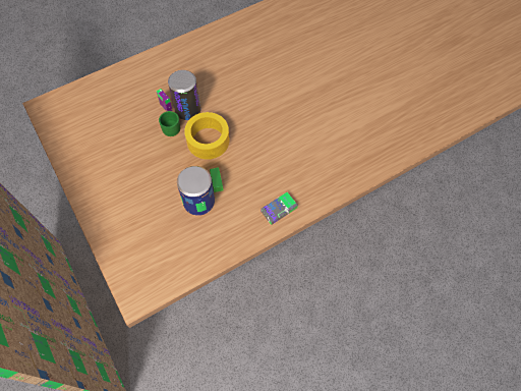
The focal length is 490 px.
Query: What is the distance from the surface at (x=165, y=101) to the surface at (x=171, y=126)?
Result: Approx. 7.1 cm.
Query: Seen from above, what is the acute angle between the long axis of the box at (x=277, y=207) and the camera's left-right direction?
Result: Approx. 35 degrees.
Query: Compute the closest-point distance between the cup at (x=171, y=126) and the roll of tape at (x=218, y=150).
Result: Approx. 2.4 cm.
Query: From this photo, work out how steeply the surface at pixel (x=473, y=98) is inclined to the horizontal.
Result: Approx. 0 degrees.
